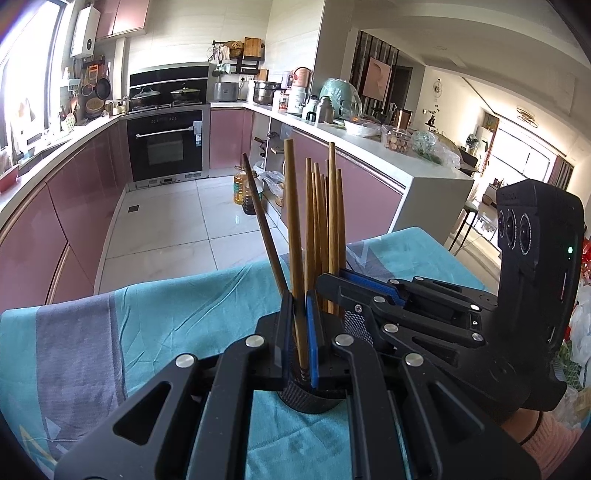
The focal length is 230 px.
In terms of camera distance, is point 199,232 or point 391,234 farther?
point 199,232

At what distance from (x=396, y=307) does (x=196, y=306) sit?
25.1 centimetres

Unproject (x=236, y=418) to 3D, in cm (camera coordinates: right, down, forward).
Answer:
(-1.6, 4.7, 4.4)

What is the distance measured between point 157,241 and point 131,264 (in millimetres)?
254

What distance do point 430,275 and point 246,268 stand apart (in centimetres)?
34.3

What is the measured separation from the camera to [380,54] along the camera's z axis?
2.462 meters

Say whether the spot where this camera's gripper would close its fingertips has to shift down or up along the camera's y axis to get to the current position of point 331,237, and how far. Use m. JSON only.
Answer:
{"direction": "up", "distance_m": 0.036}

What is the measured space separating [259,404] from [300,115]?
1545mm

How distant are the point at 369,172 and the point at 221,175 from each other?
6.012 ft

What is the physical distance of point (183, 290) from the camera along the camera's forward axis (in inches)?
10.98

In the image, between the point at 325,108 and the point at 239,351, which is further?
the point at 325,108

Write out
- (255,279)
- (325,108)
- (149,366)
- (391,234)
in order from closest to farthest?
(149,366)
(255,279)
(391,234)
(325,108)

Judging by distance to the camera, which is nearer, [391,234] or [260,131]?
[391,234]

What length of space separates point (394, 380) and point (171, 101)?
7.923 feet

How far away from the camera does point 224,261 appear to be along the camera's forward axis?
4.299ft

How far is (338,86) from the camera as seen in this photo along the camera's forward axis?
50.20 inches

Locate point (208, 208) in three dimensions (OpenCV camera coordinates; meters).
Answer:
(-0.711, -0.246, 1.720)

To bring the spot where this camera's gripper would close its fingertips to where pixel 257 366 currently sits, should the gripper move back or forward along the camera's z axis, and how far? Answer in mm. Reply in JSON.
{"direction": "back", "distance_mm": 62}

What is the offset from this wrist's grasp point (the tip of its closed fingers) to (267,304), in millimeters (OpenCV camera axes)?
(-40, 54, 167)

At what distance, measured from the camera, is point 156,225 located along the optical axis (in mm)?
1456

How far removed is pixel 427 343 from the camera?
8.8cm

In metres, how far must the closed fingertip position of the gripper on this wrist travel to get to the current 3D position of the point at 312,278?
0.043

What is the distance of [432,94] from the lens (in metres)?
3.152

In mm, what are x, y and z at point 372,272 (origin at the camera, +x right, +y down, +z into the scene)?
(130, 58, 378)

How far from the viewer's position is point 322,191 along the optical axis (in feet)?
0.574

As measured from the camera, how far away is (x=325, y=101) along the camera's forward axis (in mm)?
1105

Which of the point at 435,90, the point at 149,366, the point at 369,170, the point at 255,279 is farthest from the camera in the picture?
the point at 435,90
